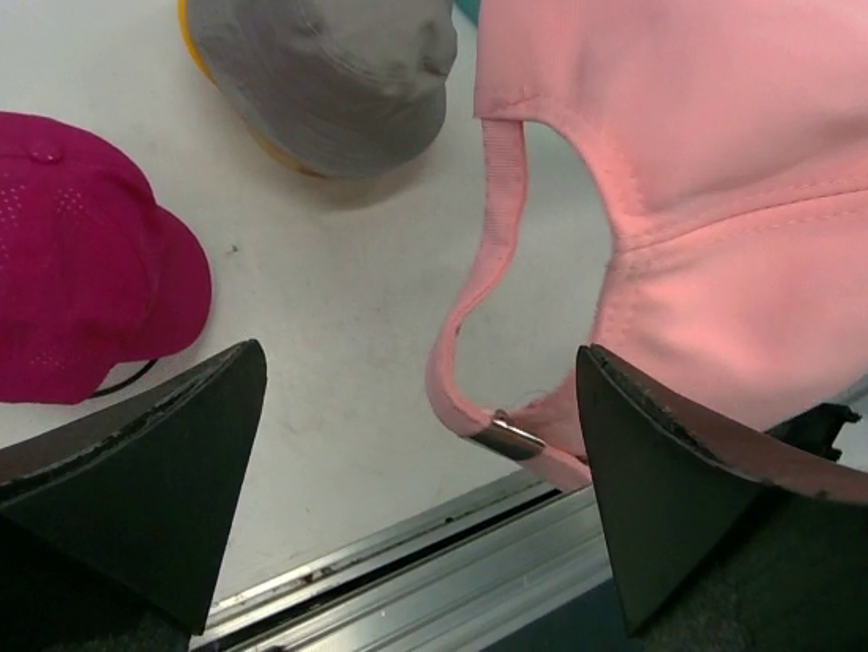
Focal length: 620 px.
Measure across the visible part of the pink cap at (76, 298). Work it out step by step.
Physical span ≈ 16.1 cm
Edges: (76, 128), (76, 401)
Apparent span = 401 - 128 = 273 px
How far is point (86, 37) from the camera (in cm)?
58.5
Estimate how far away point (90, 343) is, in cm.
35.7
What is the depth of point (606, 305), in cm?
15.8
